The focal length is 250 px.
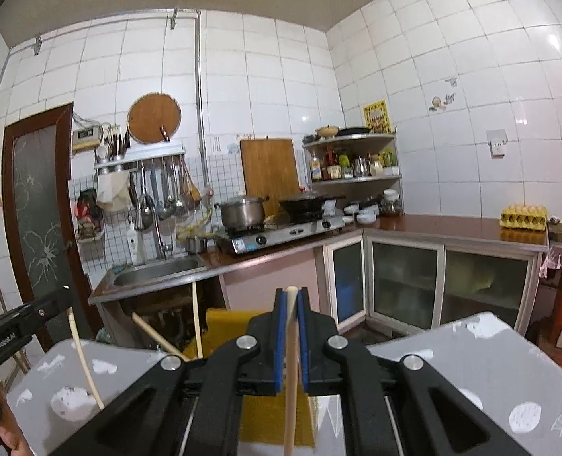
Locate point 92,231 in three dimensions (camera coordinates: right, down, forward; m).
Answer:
(-1.043, 0.017, 1.063)

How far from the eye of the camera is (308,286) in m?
1.35

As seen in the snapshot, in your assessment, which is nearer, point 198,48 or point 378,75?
point 198,48

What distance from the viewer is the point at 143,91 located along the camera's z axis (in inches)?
49.79

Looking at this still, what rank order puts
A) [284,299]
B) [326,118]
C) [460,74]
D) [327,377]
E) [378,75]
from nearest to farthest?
[327,377]
[284,299]
[460,74]
[378,75]
[326,118]

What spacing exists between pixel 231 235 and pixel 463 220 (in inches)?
54.40

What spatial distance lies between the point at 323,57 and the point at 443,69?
122.3cm

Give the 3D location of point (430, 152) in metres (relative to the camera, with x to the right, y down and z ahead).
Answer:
(1.058, -0.546, 1.457)

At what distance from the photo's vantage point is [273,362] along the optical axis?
7.3 centimetres

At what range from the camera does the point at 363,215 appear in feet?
5.30

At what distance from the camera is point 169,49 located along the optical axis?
1.30 m

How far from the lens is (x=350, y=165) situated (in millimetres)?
1839

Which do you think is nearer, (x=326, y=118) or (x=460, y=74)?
(x=460, y=74)

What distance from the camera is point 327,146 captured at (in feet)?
5.94

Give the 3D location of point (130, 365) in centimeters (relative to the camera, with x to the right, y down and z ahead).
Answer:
(-31.0, 27.7, 37.3)

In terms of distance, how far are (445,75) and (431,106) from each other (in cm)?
27.0

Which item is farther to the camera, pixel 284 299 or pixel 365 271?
pixel 365 271

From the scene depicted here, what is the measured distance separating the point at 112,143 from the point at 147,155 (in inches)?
10.11

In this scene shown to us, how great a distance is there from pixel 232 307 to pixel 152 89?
146.8cm

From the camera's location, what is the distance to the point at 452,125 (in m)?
1.25

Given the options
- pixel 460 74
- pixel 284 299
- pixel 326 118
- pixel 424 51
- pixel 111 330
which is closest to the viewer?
pixel 284 299

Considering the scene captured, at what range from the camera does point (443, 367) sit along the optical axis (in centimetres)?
27.5

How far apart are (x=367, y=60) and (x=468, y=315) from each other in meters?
2.07
